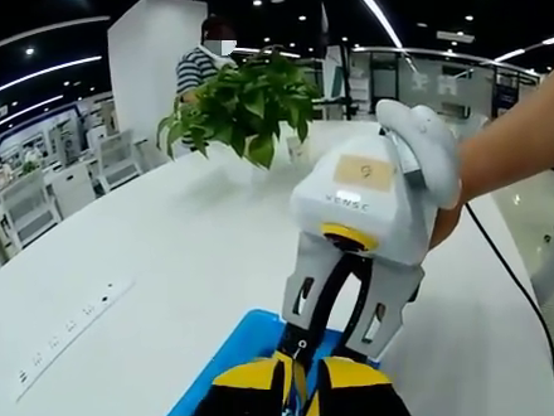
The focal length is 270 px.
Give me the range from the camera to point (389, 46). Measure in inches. 188.1 in.
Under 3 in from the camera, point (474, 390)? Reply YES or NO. NO.
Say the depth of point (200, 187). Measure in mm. 729 mm.
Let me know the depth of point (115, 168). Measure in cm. 229.2 cm.
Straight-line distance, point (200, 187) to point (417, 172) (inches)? 26.9 in.
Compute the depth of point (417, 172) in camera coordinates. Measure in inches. 4.2 in.
